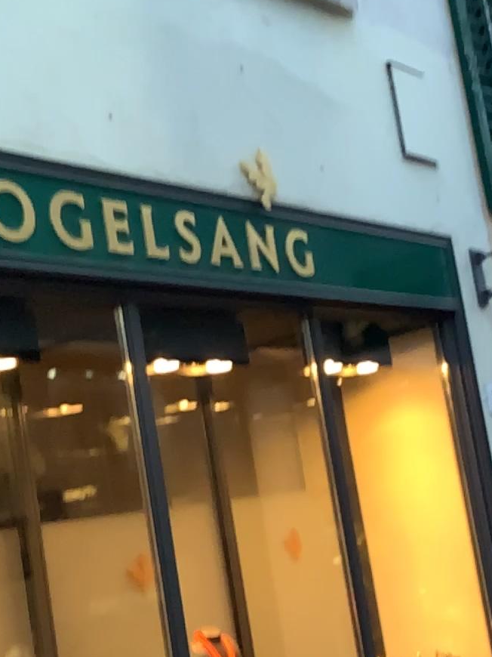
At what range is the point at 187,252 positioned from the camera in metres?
4.58

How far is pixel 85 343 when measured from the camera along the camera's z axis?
4.26 metres

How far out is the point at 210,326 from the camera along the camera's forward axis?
4.80 metres

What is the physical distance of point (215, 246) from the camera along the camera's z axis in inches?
185

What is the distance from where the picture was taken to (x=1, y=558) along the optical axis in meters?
4.57

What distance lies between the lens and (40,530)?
4.64 meters

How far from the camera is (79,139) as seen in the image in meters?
4.25
